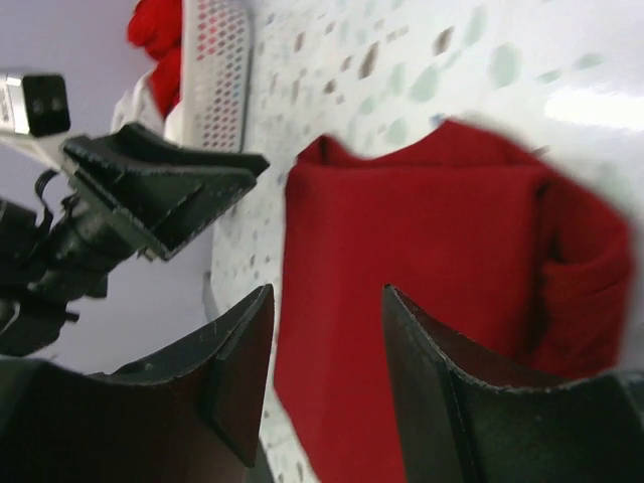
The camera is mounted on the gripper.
[request] From this vantage point, how far off is the red shirt seen at (423, 262) in metres? Format: JSON
[reply] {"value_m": 0.197}
[request] is the camera less than 0.043 metres away from point (471, 360)
Format: JSON
[reply] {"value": false}
[request] What is the depth value of point (284, 16) in metres? Format: JSON
[reply] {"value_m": 0.424}
[request] From where the camera sits, does point (372, 359) lie nearer than point (264, 94)? Format: JSON
[reply] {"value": true}
[request] Checking: how far is the red shirt seen at (423, 262) from point (349, 43) in metres? Format: JSON
[reply] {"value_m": 0.191}
